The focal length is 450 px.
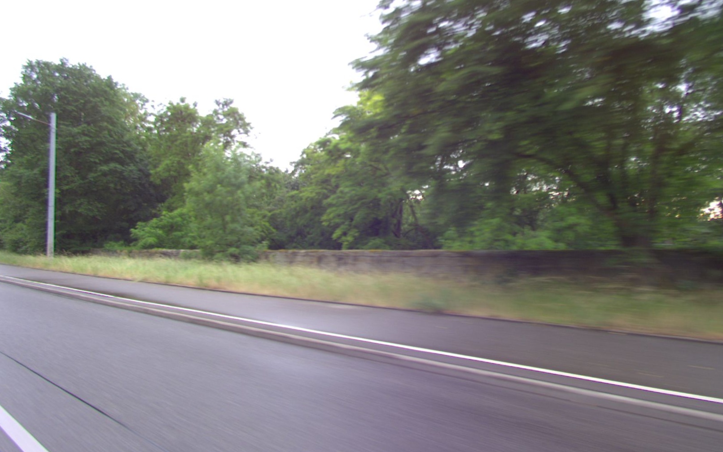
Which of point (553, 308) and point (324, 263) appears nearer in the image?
point (553, 308)

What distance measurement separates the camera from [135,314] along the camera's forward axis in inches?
390

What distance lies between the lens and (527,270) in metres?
12.5

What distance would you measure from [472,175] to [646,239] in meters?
4.52

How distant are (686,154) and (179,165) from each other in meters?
30.3

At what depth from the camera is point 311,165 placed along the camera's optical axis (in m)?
32.2

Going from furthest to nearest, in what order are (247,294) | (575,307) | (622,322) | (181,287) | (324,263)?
(324,263), (181,287), (247,294), (575,307), (622,322)

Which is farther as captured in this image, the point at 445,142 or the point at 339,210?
the point at 339,210

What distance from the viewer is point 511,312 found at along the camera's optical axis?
8.10 metres

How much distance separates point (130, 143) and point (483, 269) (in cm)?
3115

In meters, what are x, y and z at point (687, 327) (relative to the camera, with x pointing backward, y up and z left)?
(-6.27, -1.38, -4.52)

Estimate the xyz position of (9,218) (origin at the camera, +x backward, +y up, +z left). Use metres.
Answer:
(-51.21, 0.78, 40.94)

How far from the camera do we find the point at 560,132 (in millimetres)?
8836

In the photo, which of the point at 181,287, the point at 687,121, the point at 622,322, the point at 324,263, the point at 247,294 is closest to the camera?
the point at 622,322

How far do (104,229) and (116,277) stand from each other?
65.9ft

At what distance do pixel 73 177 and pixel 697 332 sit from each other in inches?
1649

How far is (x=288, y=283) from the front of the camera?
42.2ft

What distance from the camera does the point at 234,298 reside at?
11.6 metres

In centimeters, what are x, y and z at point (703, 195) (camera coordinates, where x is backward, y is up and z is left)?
(-1009, 64, -754)

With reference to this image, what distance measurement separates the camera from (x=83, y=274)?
20694 millimetres

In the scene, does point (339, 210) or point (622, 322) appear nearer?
point (622, 322)

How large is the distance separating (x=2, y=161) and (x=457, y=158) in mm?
37054

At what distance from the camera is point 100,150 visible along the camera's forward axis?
32.3 meters
